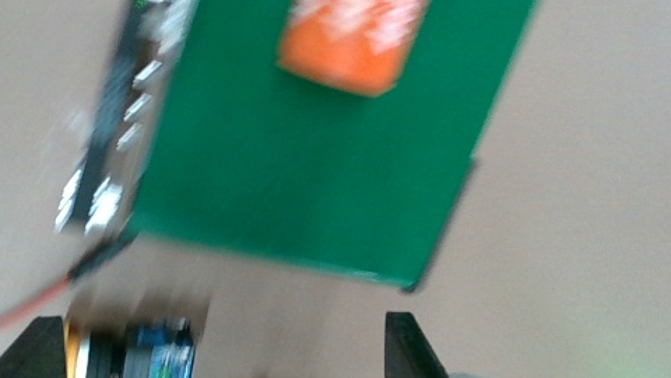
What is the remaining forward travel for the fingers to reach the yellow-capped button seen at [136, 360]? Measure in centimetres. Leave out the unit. 13.3
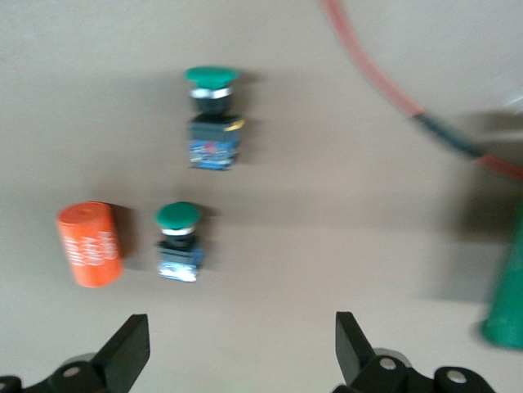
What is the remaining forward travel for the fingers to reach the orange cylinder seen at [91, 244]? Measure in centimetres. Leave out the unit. 14.8
